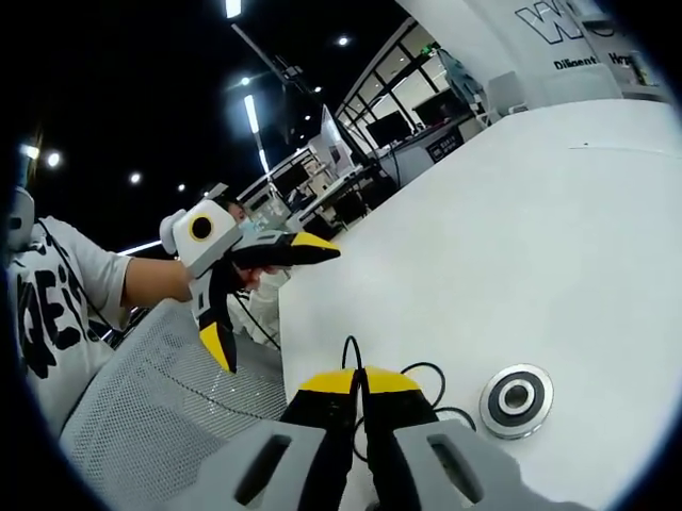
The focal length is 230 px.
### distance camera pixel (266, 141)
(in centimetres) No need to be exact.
368 centimetres.

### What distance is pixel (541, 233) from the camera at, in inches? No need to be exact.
6 inches.

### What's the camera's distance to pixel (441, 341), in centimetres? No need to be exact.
16 centimetres.

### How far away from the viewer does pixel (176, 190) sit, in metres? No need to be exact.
2.91 metres.

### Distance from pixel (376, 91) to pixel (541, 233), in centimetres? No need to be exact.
446 centimetres.

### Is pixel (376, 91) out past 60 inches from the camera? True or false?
True.

